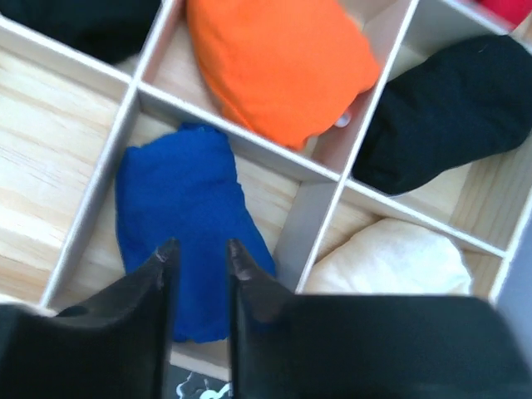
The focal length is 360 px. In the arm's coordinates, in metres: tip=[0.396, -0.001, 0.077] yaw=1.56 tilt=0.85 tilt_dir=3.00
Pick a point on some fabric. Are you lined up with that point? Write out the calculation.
Fabric: pixel (288, 66)
Where the gripper would land if it went straight down: (195, 240)
Gap right in the image ≈ 0.043 m
Gap up in the image ≈ 0.080 m
Image right, in the arm's axes = (cos(yaw), sin(yaw)) = (cos(1.56), sin(1.56)) = (0.011, 1.000)
Image up, in the arm's axes = (-sin(yaw), cos(yaw)) = (-1.000, 0.011)
Move = gap right × image right + gap up × image up = 0.043 × (0.011, 1.000) + 0.080 × (-1.000, 0.011) = (-0.080, 0.044) m
Target = tip + move = (0.396, -0.001) + (-0.080, 0.044) = (0.316, 0.043) m
Length of the move = √((-0.080)² + 0.044²) = 0.091 m
Lined up (within 0.02 m)? 0.091 ≥ 0.02, so no
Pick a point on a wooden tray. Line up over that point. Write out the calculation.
Wooden tray: pixel (7, 118)
Where the gripper would land if it went straight down: (195, 240)
Gap right in the image ≈ -0.097 m
Gap up in the image ≈ 0.062 m
Image right, in the arm's axes = (cos(yaw), sin(yaw)) = (cos(1.56), sin(1.56)) = (0.011, 1.000)
Image up, in the arm's axes = (-sin(yaw), cos(yaw)) = (-1.000, 0.011)
Move = gap right × image right + gap up × image up = -0.097 × (0.011, 1.000) + 0.062 × (-1.000, 0.011) = (-0.063, -0.096) m
Target = tip + move = (0.396, -0.001) + (-0.063, -0.096) = (0.333, -0.097) m
Length of the move = √((-0.063)² + (-0.096)²) = 0.115 m
Lined up to begin with (within 0.02 m)? 0.115 ≥ 0.02, so no
